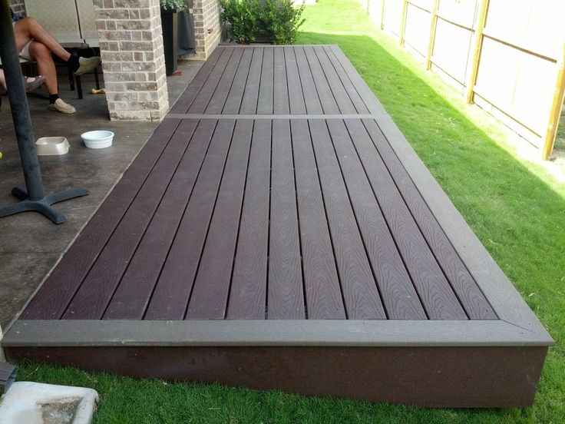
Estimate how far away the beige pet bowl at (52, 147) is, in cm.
341.8
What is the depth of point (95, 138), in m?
3.554
